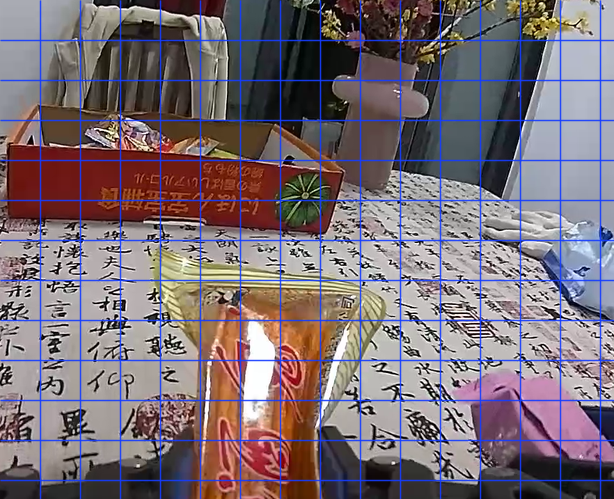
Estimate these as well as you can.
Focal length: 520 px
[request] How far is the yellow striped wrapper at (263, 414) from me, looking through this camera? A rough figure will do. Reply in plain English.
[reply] Depth: 14 cm.
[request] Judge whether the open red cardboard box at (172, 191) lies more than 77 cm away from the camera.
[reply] No
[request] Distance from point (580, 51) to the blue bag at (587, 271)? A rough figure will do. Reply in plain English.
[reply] Roughly 272 cm.
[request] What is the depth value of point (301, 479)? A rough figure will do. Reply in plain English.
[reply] The camera is 13 cm from point (301, 479).
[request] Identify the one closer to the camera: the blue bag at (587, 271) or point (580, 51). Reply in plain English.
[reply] The closer one is the blue bag at (587, 271).
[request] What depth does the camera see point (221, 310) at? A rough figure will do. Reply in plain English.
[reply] Point (221, 310) sits about 17 cm away.
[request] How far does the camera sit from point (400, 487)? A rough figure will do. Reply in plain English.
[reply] The depth is 9 cm.
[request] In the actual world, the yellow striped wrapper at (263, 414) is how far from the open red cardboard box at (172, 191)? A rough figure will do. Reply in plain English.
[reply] approx 36 cm
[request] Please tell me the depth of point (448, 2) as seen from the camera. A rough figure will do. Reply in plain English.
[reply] Its depth is about 69 cm.
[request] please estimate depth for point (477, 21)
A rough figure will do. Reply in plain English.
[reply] Estimated at 247 cm.
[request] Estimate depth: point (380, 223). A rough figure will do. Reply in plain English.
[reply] The depth is 63 cm.
